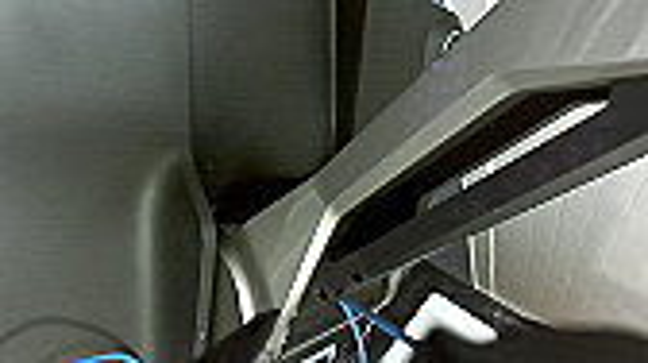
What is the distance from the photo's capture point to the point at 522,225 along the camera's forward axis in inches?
53.03

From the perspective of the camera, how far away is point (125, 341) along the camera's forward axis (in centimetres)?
27.1

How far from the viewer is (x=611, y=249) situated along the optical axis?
3.676ft

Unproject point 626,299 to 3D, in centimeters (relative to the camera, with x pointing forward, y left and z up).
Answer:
(123.2, -110.3, -39.1)

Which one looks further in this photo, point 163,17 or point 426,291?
point 426,291

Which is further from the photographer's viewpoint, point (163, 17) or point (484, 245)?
point (484, 245)

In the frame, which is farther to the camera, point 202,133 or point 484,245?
point 484,245

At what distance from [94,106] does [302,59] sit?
20.8 cm

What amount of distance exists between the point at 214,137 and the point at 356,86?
166 mm

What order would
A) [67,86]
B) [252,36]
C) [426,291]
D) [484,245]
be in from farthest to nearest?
1. [484,245]
2. [426,291]
3. [252,36]
4. [67,86]

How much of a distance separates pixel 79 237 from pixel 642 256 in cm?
142.8

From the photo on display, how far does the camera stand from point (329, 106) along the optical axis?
1.304 ft

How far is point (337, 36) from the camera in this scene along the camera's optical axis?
386 mm

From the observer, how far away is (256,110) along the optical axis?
0.34 meters

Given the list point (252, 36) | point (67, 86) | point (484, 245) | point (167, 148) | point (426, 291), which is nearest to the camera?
point (67, 86)

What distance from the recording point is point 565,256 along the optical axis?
1300mm

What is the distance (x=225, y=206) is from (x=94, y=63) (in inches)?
5.92

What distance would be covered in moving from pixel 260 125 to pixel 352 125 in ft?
0.35

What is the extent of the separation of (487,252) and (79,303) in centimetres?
174.6

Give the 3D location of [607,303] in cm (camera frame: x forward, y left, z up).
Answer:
(131.9, -110.6, -43.3)

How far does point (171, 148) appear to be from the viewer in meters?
0.26

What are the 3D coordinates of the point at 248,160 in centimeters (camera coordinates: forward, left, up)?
(34.3, 7.0, 3.0)

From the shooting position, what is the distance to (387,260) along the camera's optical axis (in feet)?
0.65
